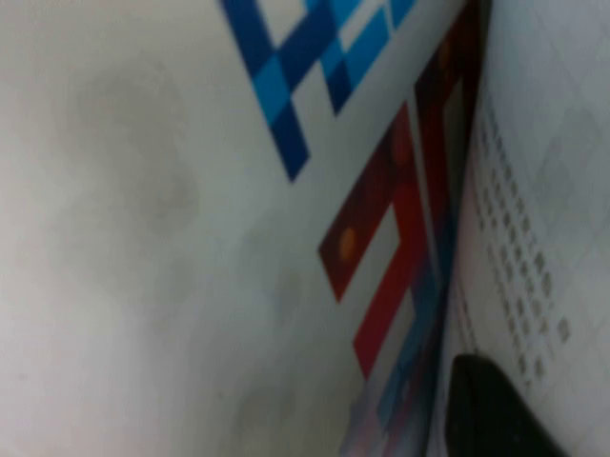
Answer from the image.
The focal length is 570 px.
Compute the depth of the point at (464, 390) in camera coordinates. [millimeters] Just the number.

99

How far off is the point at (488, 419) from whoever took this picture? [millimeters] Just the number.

87

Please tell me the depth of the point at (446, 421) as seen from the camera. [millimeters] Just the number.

118

